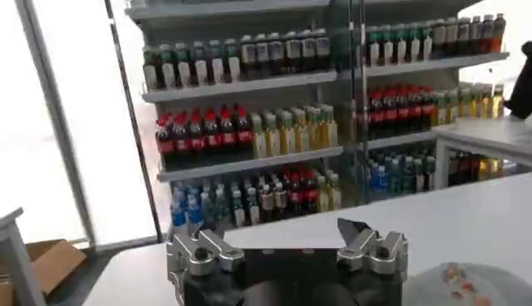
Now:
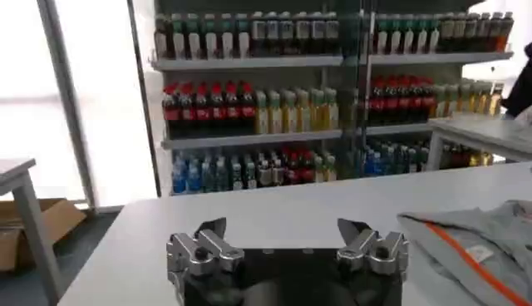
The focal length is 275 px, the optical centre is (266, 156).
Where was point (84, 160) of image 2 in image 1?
[81, 197]
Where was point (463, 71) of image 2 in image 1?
[460, 75]
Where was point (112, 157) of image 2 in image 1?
[110, 192]
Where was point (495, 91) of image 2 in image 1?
[495, 93]
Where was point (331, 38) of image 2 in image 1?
[322, 55]
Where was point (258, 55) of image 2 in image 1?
[250, 78]
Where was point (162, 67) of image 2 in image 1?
[153, 99]
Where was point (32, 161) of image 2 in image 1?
[20, 210]
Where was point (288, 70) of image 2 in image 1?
[282, 89]
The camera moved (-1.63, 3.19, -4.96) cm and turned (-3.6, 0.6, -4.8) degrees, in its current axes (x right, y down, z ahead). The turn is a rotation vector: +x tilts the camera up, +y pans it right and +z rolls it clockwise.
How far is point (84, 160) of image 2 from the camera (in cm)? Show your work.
Match in image 1: (81, 197)
Lens distortion: small
Corrected for the turn = (81, 197) rotated by (3.6, -0.6, 4.8) degrees = (76, 164)
Parallax in x = 76 - 84 = -8 px, too small to triangulate
Depth ≈ 179.9 cm
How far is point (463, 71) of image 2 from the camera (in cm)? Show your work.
Match in image 1: (460, 75)
Lens distortion: small
Corrected for the turn = (460, 75) rotated by (3.6, -0.6, 4.8) degrees = (466, 73)
Parallax in x = 466 - 463 = 3 px, too small to triangulate
Depth ≈ 181.0 cm
